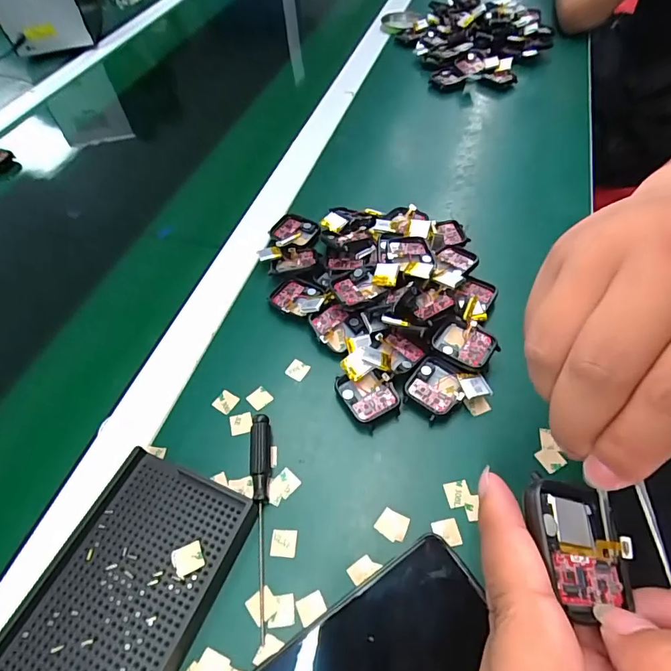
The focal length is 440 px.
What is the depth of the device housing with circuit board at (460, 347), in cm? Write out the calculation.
Edges: (438, 329), (489, 361)
Actual span across the view ~ 4.6 cm
Apparent span = sqrt((489 - 438)**2 + (361 - 329)**2) = 60 px
Distance from the camera = focal length * actual span / apparent span = 440 * 4.6 / 60 = 33.7 cm
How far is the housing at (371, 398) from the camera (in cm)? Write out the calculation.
Edges: (344, 374), (369, 424)
Actual span across the view ~ 4.1 cm
Apparent span = sqrt((369 - 344)**2 + (424 - 374)**2) = 56 px
Distance from the camera = focal length * actual span / apparent span = 440 * 4.1 / 56 = 32.2 cm
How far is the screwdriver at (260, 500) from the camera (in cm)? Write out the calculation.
Edges: (262, 413), (260, 643)
Actual span across the view ~ 14.5 cm
Apparent span = sqrt((262 - 260)**2 + (643 - 413)**2) = 230 px
Distance from the camera = focal length * actual span / apparent span = 440 * 14.5 / 230 = 27.7 cm
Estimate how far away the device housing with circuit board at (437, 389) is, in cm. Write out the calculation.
Edges: (416, 367), (457, 407)
Actual span across the view ~ 4.2 cm
Apparent span = sqrt((457 - 416)**2 + (407 - 367)**2) = 57 px
Distance from the camera = focal length * actual span / apparent span = 440 * 4.2 / 57 = 32.4 cm
